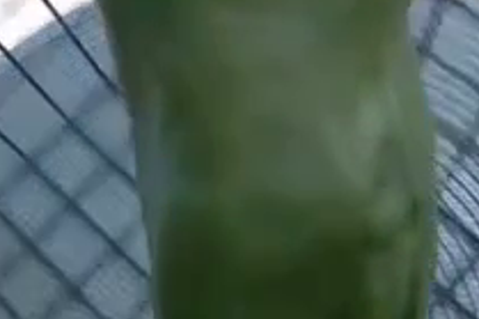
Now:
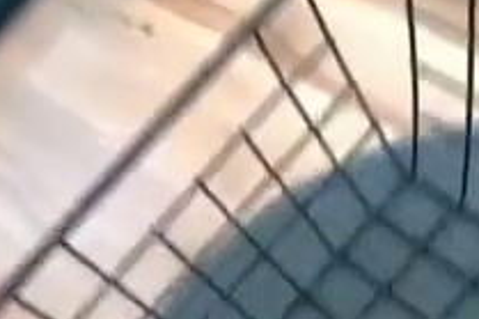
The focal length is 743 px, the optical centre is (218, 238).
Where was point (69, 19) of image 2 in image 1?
out of view
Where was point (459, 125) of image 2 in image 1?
out of view
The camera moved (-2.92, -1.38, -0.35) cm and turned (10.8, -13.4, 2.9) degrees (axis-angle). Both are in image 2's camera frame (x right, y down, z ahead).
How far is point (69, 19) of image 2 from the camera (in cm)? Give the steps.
In image 1: out of view, so can't triangulate
Depth ≈ 51.1 cm
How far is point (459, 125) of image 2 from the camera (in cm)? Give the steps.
In image 1: out of view, so can't triangulate
Depth ≈ 36.1 cm
